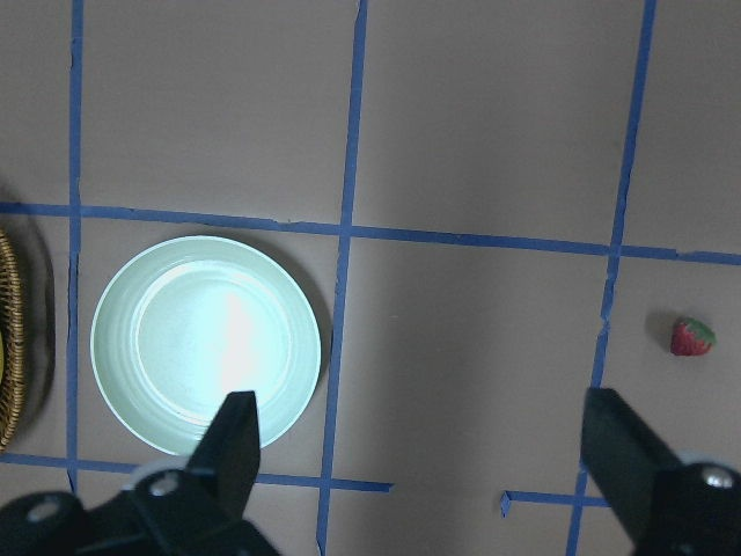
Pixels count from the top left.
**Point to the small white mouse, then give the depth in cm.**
I can't spot any small white mouse.

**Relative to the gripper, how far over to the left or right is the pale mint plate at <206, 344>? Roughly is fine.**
Left 17 cm

